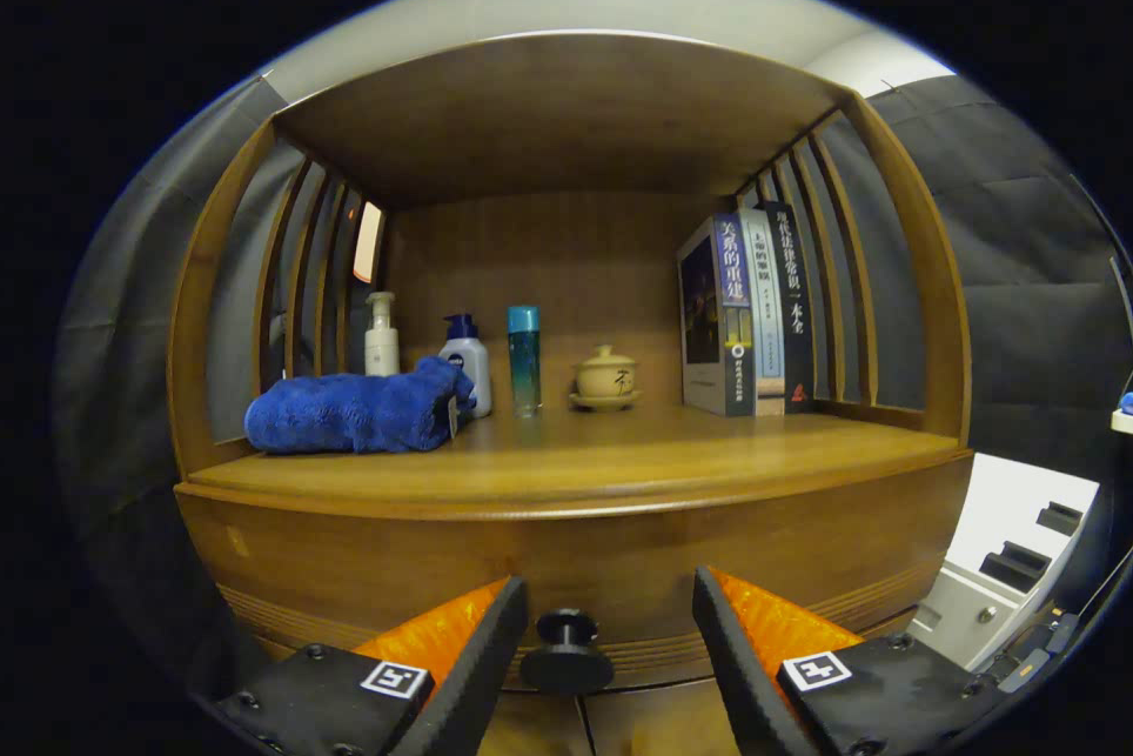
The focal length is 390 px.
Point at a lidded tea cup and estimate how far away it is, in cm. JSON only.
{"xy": [605, 378], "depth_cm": 43.2}
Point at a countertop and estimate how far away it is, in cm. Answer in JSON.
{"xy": [597, 463], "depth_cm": 20.5}
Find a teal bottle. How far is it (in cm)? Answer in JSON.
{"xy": [523, 359], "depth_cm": 42.9}
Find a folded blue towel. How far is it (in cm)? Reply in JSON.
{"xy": [356, 413], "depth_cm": 21.7}
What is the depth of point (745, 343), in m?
0.35
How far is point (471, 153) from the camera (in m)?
0.32
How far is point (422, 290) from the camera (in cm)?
46.5
